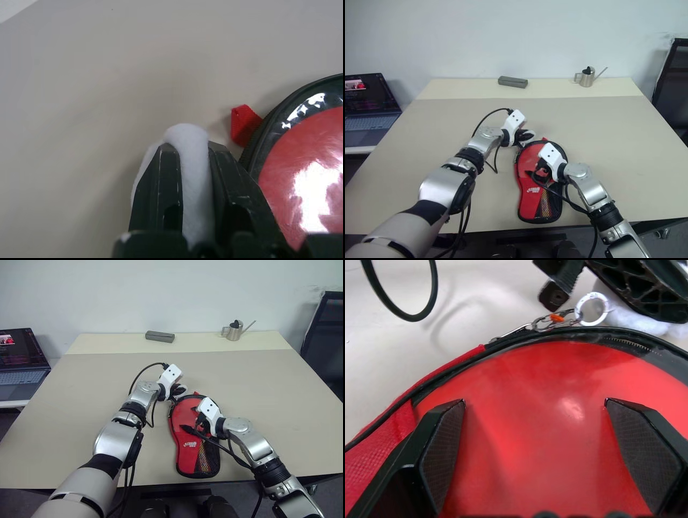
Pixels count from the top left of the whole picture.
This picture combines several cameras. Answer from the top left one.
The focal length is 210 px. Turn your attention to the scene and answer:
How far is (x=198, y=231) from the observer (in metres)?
0.07

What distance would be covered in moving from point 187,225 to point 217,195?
0.045ft

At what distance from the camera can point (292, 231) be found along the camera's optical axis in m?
0.11

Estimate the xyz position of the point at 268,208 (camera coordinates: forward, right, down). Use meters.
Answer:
(0.060, 0.028, 0.022)

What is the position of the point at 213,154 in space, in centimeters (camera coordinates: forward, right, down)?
(7.7, 1.5, 0.8)

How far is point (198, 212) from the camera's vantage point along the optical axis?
69 mm

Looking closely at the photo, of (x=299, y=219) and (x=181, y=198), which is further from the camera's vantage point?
(x=299, y=219)

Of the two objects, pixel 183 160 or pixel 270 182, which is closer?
pixel 183 160

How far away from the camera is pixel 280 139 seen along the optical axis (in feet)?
0.41

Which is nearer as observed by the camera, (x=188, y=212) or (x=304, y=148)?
(x=188, y=212)

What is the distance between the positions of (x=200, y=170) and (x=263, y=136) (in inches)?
2.43

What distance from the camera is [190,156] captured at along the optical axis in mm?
77

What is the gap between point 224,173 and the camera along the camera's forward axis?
0.221ft

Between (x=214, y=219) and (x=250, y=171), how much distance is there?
5.2cm

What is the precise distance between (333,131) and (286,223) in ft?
0.21

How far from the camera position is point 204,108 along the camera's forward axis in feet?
0.47

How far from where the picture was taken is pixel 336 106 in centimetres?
13.2
